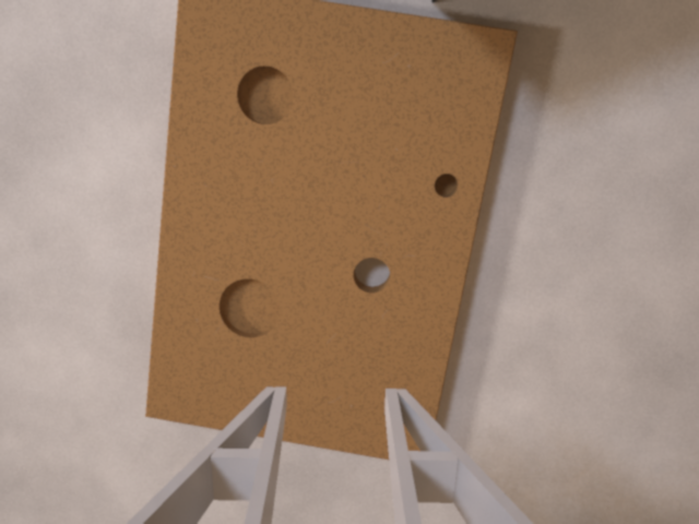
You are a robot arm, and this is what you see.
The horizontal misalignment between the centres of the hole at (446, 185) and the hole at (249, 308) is 79 millimeters.
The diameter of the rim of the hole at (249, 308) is 21 millimeters.
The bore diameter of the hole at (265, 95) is 18 millimeters.
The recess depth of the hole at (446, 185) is 7 millimeters.
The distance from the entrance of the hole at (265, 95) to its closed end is 6 millimeters.
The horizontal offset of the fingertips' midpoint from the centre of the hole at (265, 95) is 67 millimeters.
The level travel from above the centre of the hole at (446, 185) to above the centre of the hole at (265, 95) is 65 millimeters.
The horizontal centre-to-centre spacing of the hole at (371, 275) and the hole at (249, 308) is 44 millimeters.
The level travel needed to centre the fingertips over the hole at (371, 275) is 4 millimeters.
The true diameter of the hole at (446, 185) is 8 millimeters.
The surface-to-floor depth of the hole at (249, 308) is 4 millimeters.
